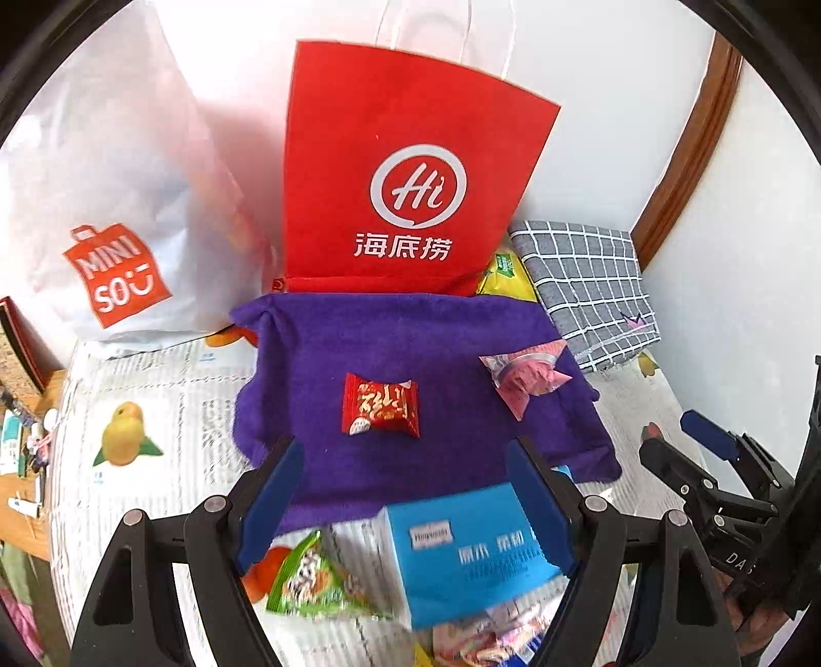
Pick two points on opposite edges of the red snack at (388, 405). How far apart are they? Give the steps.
Real span ≈ 6.8 cm
Opposite edges: (342, 404), (418, 406)
Apparent span = √((418 - 342)² + (406 - 404)²) = 76 px
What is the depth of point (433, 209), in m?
0.262
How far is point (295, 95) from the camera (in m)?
0.148
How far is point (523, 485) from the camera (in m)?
0.095
